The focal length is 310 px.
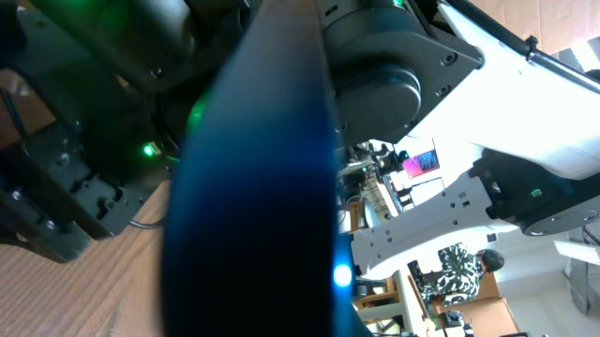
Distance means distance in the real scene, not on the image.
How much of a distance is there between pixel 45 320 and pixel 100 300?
0.040 metres

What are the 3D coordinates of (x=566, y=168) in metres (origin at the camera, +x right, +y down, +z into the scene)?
(0.181, 0.000, 0.206)

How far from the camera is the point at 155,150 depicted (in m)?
0.163

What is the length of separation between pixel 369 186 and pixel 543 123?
2.514 metres

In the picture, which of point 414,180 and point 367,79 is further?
point 414,180

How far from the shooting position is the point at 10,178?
0.153 m

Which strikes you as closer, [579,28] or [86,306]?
[86,306]

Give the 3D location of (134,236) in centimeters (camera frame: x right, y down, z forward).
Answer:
(-16.5, 6.6, 29.7)

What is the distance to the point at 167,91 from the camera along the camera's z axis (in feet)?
0.474

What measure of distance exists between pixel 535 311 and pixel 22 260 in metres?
4.771

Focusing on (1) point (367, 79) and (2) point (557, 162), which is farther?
(2) point (557, 162)

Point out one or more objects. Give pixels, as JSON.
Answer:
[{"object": "phone", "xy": [254, 206]}]

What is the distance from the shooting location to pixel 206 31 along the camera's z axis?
4.77 inches

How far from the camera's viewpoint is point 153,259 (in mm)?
307

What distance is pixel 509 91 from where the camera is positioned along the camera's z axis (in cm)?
15.1

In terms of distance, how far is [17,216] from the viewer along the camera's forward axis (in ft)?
0.505

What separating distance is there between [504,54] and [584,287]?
477.4 centimetres

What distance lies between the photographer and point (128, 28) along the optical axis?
0.110 m
